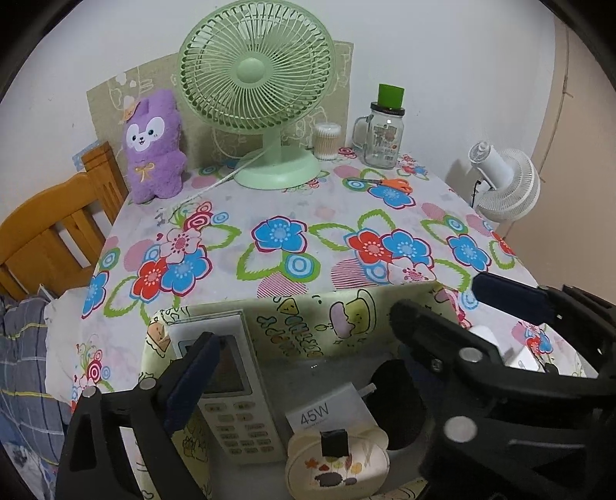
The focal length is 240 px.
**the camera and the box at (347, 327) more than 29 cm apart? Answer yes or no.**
No.

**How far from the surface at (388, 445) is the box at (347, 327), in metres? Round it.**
I'd say 0.10 m.

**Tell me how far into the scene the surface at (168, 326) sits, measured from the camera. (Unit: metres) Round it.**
0.11 m from the camera.

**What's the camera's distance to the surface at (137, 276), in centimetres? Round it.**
Its depth is about 26 cm.

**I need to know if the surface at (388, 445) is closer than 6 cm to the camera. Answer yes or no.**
No.

